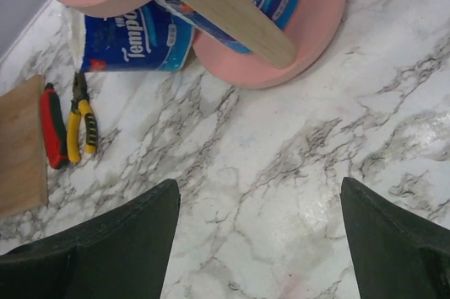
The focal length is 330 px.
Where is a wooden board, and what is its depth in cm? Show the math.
Position in the image: (23, 165)
Opposite edges: (23, 82), (23, 210)
Size in pixels = 210 − 82 = 128 px
True size ≈ 22.2 cm
Distance from the camera = focal length × true size ÷ size in pixels = 330 × 22.2 ÷ 128 = 57.2 cm
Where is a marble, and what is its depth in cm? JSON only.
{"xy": [417, 106], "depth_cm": 28.4}
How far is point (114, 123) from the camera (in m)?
0.465
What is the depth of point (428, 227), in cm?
8.9
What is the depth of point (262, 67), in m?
0.328
